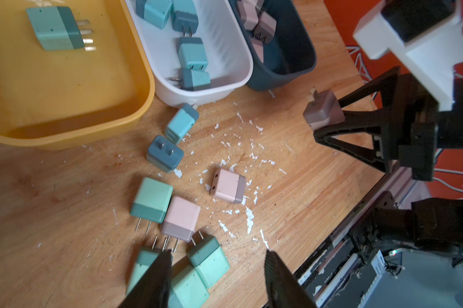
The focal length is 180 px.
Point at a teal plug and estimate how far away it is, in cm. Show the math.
Pixel: (206, 255)
Endpoints: (193, 266), (221, 248)
Size in the image = √((221 - 193)² + (266 - 248)²) = 33 px
Actual size ≈ 4.1 cm
Depth = focal length × actual size / size in the image = 180 × 4.1 / 33 = 22.4 cm
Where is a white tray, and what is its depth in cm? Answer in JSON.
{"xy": [230, 60], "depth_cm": 32.6}
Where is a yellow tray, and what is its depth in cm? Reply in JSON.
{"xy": [33, 97], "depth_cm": 21.9}
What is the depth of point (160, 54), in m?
0.300
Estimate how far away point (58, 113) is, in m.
0.226
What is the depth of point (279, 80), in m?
0.325
